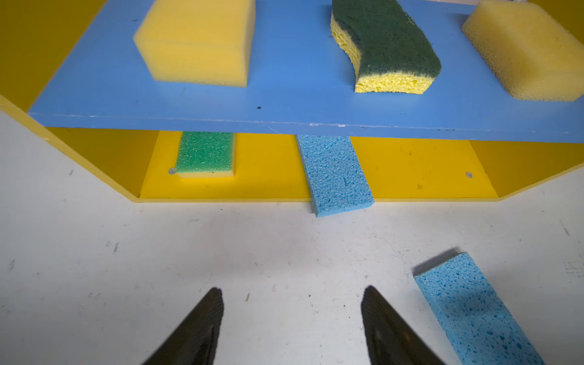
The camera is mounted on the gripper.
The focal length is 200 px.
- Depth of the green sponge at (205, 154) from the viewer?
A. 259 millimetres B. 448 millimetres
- A
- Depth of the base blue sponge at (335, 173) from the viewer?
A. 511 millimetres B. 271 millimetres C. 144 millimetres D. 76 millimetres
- B
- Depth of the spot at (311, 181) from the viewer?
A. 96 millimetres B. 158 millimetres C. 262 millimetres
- C
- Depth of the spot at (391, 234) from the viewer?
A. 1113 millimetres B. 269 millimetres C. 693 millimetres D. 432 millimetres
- B
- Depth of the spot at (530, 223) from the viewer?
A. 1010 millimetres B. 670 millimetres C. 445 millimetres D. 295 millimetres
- D
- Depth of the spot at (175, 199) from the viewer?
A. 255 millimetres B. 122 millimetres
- A
